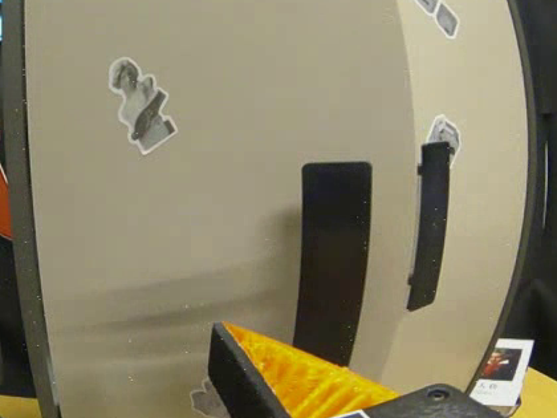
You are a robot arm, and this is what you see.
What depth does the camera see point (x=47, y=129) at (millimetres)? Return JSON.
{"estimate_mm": 259}

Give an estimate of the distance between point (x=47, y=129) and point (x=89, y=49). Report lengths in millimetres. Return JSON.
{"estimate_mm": 71}

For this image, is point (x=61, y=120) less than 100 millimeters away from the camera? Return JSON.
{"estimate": false}

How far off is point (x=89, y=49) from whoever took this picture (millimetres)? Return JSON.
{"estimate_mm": 243}

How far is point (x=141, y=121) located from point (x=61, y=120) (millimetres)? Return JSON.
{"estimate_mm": 61}

